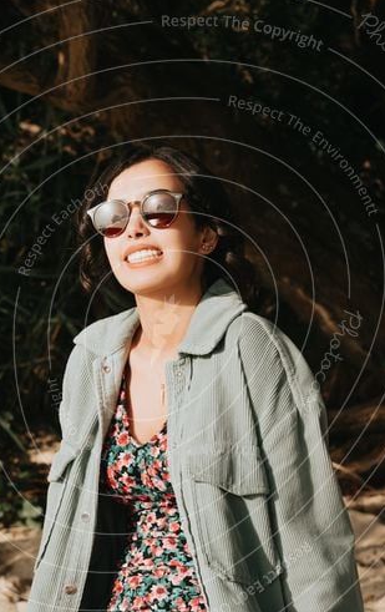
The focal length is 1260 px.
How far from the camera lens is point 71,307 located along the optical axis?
584cm

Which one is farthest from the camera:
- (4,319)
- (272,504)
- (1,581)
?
(4,319)

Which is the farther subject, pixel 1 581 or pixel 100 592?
pixel 1 581

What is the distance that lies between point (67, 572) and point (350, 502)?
9.07 feet

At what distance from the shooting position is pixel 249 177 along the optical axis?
4949 mm

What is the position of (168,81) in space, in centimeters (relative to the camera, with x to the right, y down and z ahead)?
(-9, -85, 483)

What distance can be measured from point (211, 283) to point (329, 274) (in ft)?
7.69

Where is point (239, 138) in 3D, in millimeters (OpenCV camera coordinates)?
(182, -642, 4900)

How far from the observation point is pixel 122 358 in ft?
9.25

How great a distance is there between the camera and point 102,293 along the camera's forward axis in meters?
5.45

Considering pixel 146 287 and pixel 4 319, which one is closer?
pixel 146 287

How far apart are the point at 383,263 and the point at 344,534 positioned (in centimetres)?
267

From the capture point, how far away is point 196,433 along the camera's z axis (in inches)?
101

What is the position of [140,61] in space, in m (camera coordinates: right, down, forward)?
(-0.20, -0.92, 4.79)

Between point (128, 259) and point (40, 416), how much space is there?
3.38m

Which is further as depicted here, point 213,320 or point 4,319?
point 4,319

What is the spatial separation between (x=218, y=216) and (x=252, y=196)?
2187mm

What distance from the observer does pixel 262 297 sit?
5.85 m

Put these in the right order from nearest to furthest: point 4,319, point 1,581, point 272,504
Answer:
point 272,504, point 1,581, point 4,319

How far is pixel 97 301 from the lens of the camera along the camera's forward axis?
18.5 feet

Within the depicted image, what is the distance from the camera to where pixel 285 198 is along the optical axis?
500cm

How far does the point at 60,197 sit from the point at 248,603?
345 centimetres

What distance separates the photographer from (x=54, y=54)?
5.28m
